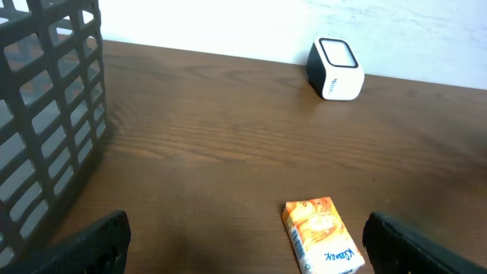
Q: how far sideways is the carton at <321, 234> from the tool tip
(Unit: inches) No need to be exact. Reply in plain English.
A: Maybe 3 inches to the right.
Q: is the gripper right of the scanner at <334, 68>
Answer yes or no.
A: No
Q: 40 inches forward along the gripper axis — would that still leave it short of the scanner at <334, 68>? Answer yes or no.
A: No
Q: how much further does the gripper need to advance to be level with the carton at <321, 234>
(Unit: inches) No need to be exact. Reply in plain English.
A: Roughly 4 inches.
